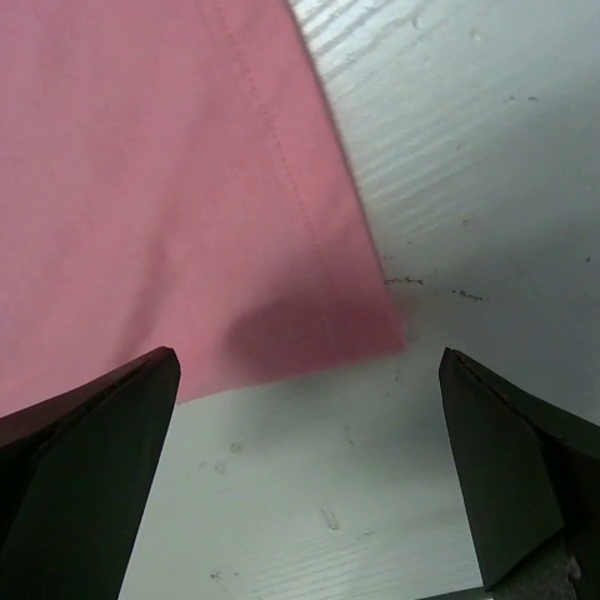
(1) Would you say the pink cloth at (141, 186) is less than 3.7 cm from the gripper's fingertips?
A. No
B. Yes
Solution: A.
